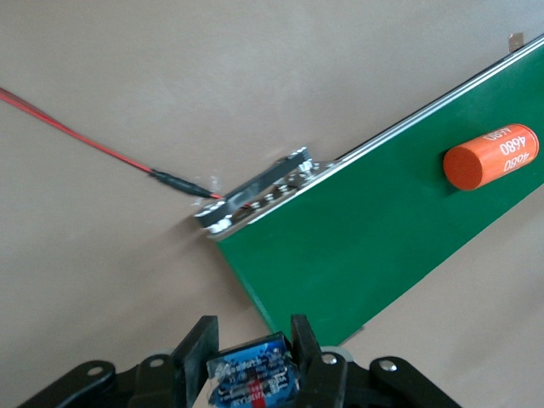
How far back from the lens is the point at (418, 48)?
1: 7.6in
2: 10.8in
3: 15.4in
3

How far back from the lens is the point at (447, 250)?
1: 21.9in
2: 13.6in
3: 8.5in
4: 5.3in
2

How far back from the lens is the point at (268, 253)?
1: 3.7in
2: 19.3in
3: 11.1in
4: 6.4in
3

